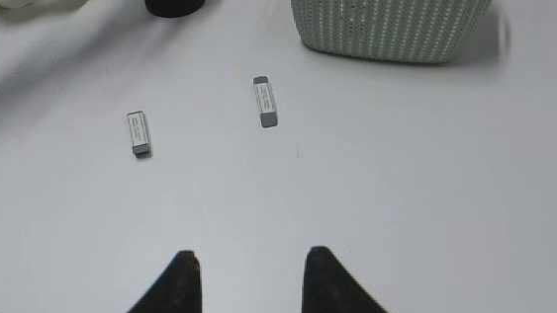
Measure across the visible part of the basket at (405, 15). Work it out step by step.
True size ≈ 17.1 cm
Opposite edges: (294, 15), (479, 15)
Size in pixels = 479 - 294 = 185 px
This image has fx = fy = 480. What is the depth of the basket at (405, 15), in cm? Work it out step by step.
Distance from the camera = focal length · true size / size in pixels = 480 · 17.1 / 185 = 44.4 cm
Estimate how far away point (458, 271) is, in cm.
35.1
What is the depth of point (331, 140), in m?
0.44
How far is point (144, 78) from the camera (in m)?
0.50
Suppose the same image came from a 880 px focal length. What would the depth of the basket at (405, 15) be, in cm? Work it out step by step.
Distance from the camera = focal length · true size / size in pixels = 880 · 17.1 / 185 = 81.3 cm
